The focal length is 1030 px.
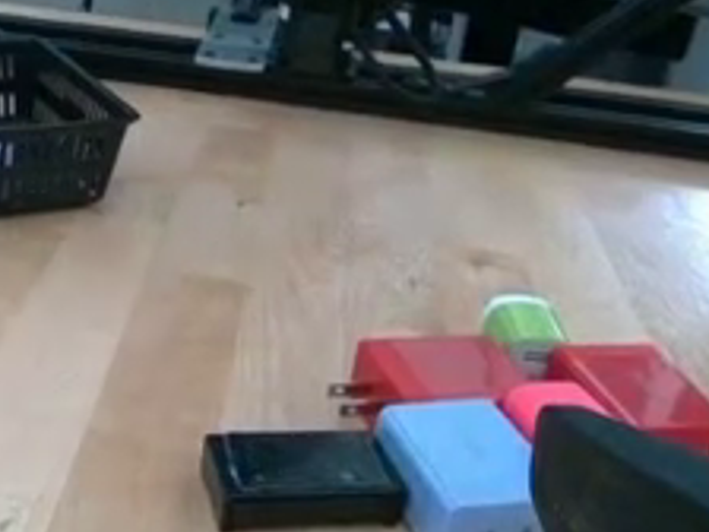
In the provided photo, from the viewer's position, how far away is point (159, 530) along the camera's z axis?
0.331 m

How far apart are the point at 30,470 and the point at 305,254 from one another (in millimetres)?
223

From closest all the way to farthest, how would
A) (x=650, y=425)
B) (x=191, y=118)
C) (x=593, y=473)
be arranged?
(x=593, y=473) → (x=650, y=425) → (x=191, y=118)

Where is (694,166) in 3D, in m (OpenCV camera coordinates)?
(0.225, -0.068, 0.761)

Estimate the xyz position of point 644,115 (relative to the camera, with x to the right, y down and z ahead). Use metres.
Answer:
(0.202, -0.109, 0.798)

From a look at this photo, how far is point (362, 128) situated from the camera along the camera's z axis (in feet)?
2.369

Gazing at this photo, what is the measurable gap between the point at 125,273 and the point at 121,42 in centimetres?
35.3

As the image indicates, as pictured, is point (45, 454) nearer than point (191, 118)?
Yes

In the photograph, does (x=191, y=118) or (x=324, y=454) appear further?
(x=191, y=118)

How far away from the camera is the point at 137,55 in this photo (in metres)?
0.743

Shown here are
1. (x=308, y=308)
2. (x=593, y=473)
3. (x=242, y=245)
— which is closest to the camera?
(x=593, y=473)

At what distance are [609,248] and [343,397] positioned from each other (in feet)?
0.802

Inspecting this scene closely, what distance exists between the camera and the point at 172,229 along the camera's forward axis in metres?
0.532

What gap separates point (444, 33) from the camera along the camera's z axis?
1.034 metres

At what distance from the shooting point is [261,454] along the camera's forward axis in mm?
354

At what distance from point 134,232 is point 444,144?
272 millimetres

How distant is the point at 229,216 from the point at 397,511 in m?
0.241

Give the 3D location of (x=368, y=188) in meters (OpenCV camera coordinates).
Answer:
(0.005, -0.046, 0.628)

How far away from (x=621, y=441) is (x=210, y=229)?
1.485 ft

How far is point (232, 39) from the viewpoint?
0.786 m

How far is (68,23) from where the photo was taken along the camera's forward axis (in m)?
0.802

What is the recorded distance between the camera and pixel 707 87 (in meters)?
1.066

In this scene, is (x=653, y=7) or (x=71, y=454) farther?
(x=653, y=7)
